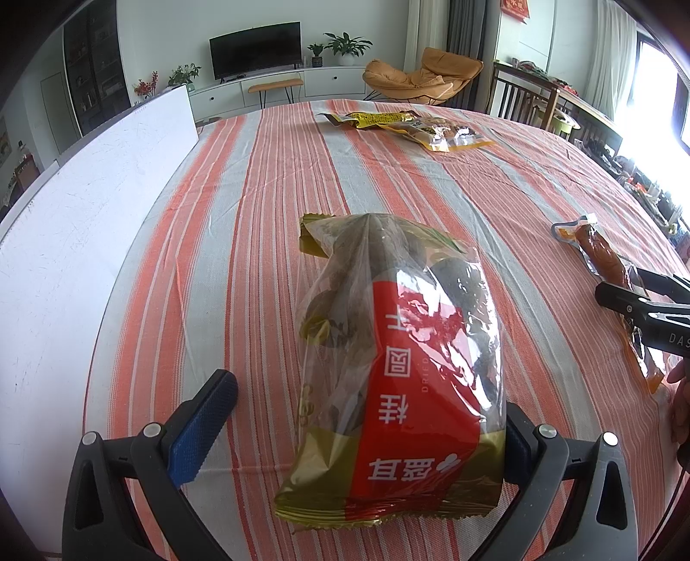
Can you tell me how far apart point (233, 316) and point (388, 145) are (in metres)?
0.25

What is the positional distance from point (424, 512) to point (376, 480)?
2.7cm

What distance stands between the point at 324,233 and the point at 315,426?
74 mm

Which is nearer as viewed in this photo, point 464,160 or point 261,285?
point 261,285

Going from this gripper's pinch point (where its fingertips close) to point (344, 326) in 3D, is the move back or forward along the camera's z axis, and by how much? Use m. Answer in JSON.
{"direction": "back", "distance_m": 0.046}

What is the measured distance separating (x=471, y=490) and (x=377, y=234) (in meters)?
0.09

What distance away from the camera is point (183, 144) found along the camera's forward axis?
0.877 ft

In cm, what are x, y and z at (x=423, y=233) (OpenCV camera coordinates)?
(2.9, -2.6, 10.0)

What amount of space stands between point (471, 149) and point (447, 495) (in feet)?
1.16

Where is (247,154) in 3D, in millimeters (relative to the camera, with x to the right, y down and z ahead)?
(-117, -167, 259)

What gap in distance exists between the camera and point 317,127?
300mm

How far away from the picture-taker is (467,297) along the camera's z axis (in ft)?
0.29

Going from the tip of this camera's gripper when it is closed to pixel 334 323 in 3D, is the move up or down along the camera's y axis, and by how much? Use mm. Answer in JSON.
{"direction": "up", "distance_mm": 27}

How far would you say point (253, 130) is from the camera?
0.31 meters

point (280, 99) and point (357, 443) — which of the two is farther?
point (280, 99)

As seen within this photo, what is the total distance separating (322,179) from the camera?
216 mm

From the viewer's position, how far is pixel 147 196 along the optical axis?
7.79 inches

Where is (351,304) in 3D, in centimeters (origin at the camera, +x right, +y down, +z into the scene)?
(0.1, 0.2, 8.5)

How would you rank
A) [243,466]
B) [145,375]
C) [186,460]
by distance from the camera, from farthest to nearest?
[145,375] → [243,466] → [186,460]

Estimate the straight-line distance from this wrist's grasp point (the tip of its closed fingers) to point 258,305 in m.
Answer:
0.06

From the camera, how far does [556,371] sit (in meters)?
0.11

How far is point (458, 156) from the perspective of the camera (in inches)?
10.08

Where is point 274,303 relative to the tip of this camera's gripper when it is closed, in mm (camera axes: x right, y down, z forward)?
(-40, -33, 11)

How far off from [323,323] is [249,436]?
0.06m

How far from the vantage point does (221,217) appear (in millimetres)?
188

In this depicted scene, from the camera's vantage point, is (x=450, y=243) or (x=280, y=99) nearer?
(x=450, y=243)

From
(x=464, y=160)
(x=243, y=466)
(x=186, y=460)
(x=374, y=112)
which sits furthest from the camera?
(x=374, y=112)
